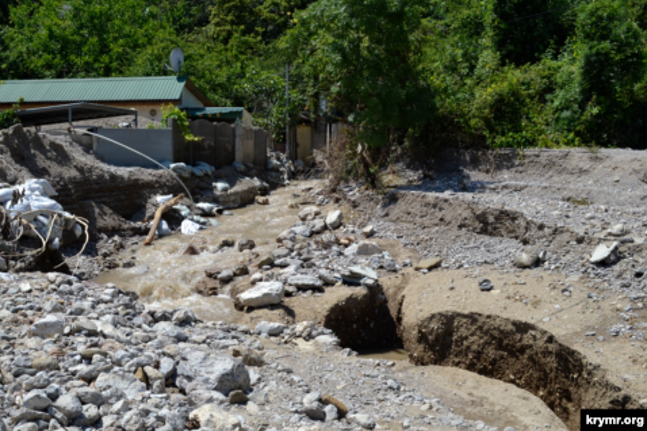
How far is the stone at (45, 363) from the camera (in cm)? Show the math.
Endpoints: (31, 362), (59, 362)
Real size ≈ 22.8 cm
Size in pixels = 59 - 31 = 28 px
Focal length ≈ 600 px
Distance from the camera = focal length · real size / size in pixels = 600 · 22.8 / 28 = 488.6 cm
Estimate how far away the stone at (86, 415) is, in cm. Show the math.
Endpoints: (75, 418), (100, 418)
Real size ≈ 17.9 cm
Size in pixels = 100 - 75 = 25 px
Distance from the camera = focal length · real size / size in pixels = 600 · 17.9 / 25 = 429.6 cm
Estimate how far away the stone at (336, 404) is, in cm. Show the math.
Endpoints: (322, 395), (346, 414)
Real size ≈ 27.8 cm
Size in pixels = √((346 - 322)² + (414 - 395)²) = 31 px
Distance from the camera = focal length · real size / size in pixels = 600 · 27.8 / 31 = 538.1 cm
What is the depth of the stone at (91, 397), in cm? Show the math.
Endpoints: (74, 394), (105, 398)
Real size ≈ 23.2 cm
Size in pixels = √((105 - 74)² + (398 - 394)²) = 31 px
Distance from the camera = focal length · real size / size in pixels = 600 · 23.2 / 31 = 449.0 cm
